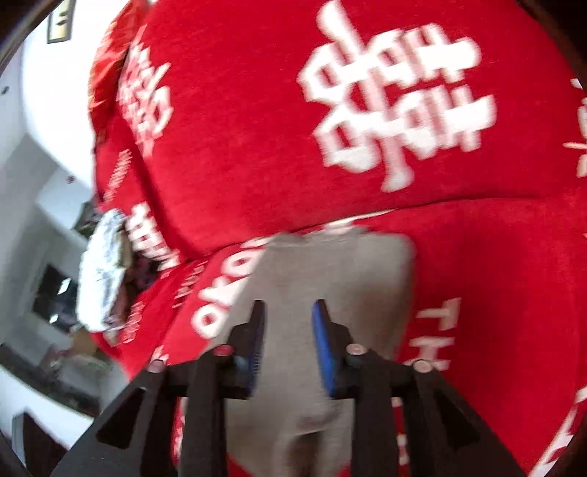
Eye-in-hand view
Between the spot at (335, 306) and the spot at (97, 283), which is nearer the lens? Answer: the spot at (335, 306)
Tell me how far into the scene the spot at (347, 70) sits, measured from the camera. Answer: 6.3 inches
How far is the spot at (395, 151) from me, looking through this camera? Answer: 7.5 inches
